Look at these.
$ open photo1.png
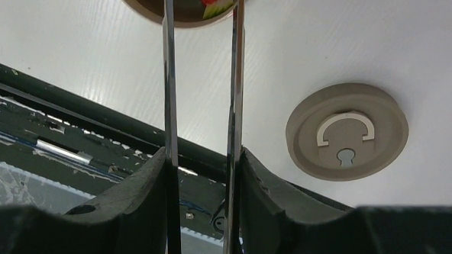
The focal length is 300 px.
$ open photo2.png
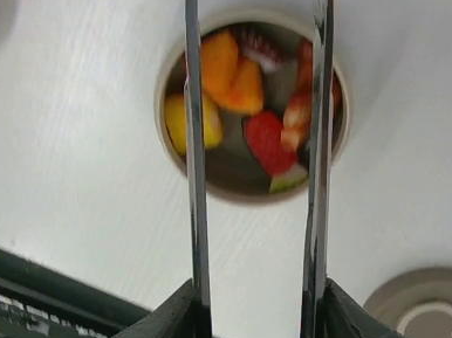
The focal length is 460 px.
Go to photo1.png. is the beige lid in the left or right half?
Right
